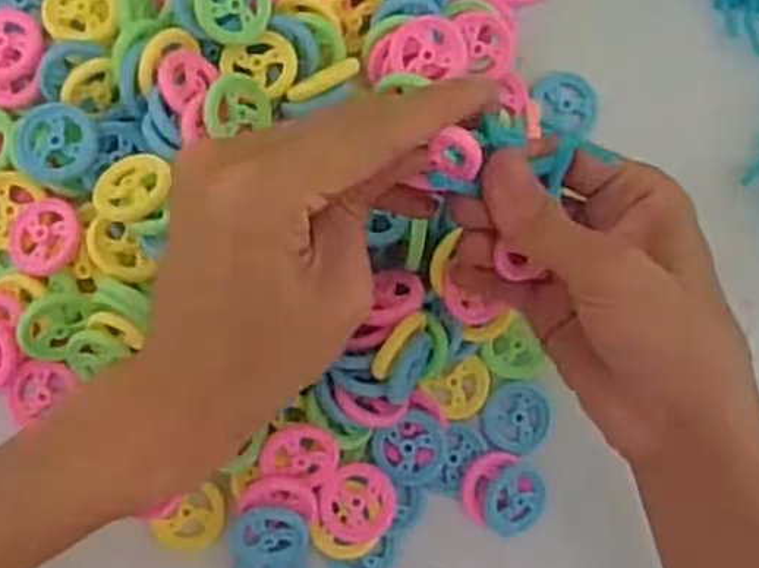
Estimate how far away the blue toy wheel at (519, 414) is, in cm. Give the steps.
Endpoints: (517, 381), (518, 455)
Real span ≈ 3.0 cm
Span in the image = sqrt((518 - 517)^2 + (455 - 381)^2) = 74 px
Focal length ≈ 920 px
Distance from the camera = focal length * real span / span in the image = 920 * 3.0 / 74 = 37.3 cm
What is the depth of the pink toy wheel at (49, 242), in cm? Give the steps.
Endpoints: (45, 198), (45, 276)
Real span ≈ 3.0 cm
Span in the image = 276 - 198 = 78 px
Distance from the camera = focal length * real span / span in the image = 920 * 3.0 / 78 = 35.4 cm
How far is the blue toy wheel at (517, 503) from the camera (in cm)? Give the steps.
Endpoints: (515, 463), (515, 534)
Real span ≈ 2.9 cm
Span in the image = 534 - 463 = 71 px
Distance from the camera = focal length * real span / span in the image = 920 * 2.9 / 71 = 37.6 cm
